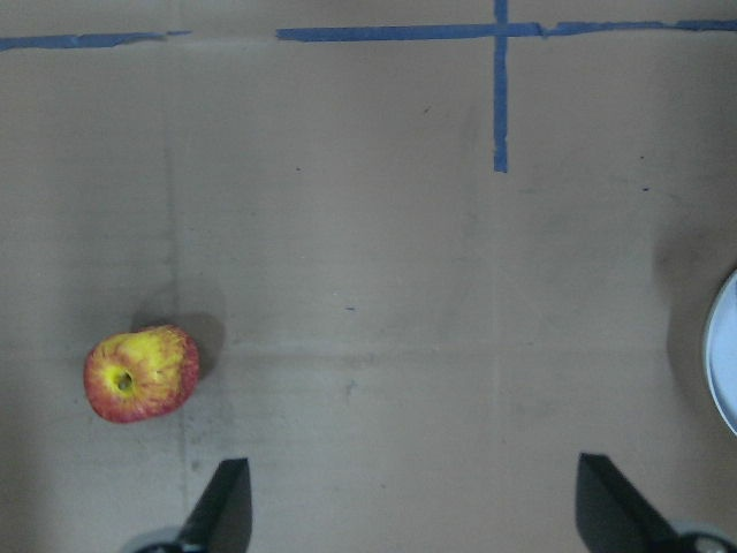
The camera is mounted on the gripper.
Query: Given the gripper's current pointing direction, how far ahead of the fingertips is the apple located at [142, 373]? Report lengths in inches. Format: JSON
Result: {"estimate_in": 7.4}
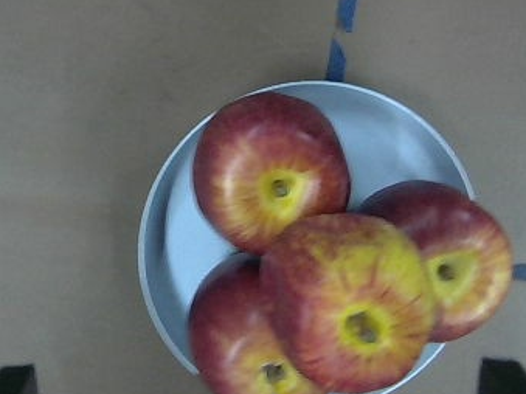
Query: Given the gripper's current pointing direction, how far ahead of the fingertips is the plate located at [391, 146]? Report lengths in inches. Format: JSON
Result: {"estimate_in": 9.3}
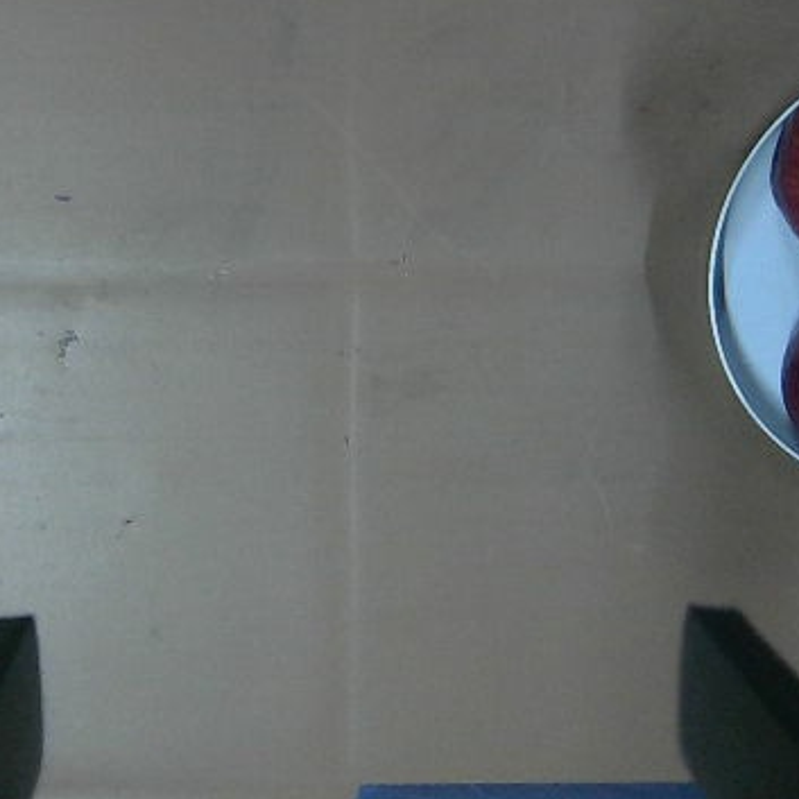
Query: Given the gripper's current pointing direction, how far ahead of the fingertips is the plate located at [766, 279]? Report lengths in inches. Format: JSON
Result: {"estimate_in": 10.7}
